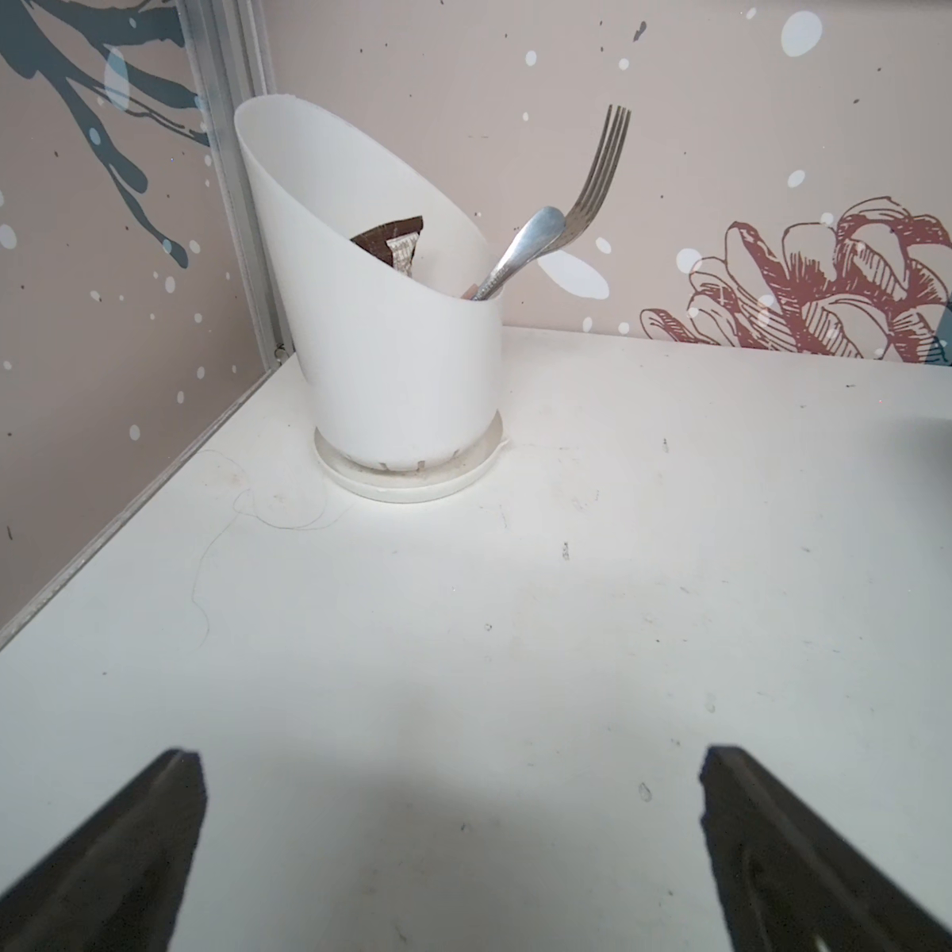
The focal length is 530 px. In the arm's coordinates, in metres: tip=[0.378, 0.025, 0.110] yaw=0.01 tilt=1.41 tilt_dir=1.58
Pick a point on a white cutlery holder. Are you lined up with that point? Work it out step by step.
White cutlery holder: pixel (386, 328)
Spot straight below the gripper: below the image
Offset right in the image: about -0.028 m
Offset up in the image: about 0.173 m
Image right, in the arm's axes = (cos(yaw), sin(yaw)) = (cos(0.01), sin(0.01)) = (1.000, 0.010)
Image up, in the arm's axes = (-sin(yaw), cos(yaw)) = (-0.010, 1.000)
Move = offset right * image right + offset up * image up = -0.028 * (1.000, 0.010) + 0.173 * (-0.010, 1.000) = (-0.030, 0.173) m
New position = tip + move = (0.378, 0.025) + (-0.030, 0.173) = (0.348, 0.198) m
Length of the move = sqrt((-0.030)^2 + 0.173^2) = 0.176 m
Lined up (within 0.02 m)? 0.176 >= 0.02, so no
